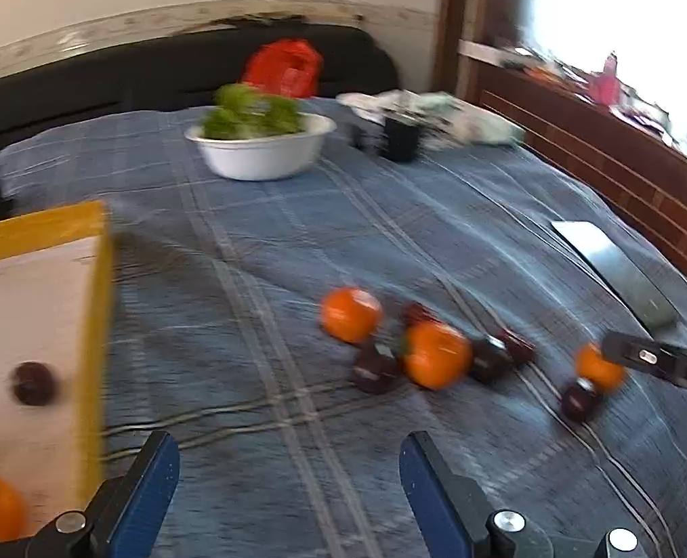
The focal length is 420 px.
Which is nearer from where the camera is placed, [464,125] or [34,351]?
[34,351]

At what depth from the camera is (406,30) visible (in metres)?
1.69

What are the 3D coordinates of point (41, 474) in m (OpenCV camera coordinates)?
(-0.149, 0.094, 0.150)

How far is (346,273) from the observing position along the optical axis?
1.004 feet

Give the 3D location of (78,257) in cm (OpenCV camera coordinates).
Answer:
(-21.8, -2.4, 29.7)

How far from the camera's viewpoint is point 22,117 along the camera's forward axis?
1105 mm

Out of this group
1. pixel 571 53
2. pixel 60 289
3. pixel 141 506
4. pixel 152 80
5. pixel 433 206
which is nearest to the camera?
pixel 141 506

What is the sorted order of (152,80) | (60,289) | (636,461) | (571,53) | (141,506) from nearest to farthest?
(141,506), (636,461), (60,289), (571,53), (152,80)

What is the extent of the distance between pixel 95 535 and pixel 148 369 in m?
0.17

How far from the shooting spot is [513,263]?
343mm

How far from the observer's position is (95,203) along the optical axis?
11.60 inches

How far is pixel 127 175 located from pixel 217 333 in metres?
0.30

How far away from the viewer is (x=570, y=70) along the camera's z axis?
112.3cm

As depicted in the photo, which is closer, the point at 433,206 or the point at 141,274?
the point at 141,274

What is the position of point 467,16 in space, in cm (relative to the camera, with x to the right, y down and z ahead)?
(54.5, -109.8, 143.3)

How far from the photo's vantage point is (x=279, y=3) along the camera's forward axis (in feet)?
4.76

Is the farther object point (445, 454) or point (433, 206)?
point (433, 206)

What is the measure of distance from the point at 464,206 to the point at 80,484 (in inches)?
16.11

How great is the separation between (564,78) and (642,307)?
107.3cm

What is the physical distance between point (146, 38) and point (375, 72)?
920mm

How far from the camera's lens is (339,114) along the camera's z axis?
0.63 metres

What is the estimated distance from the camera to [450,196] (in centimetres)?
44.0

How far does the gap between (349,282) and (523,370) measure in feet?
0.44
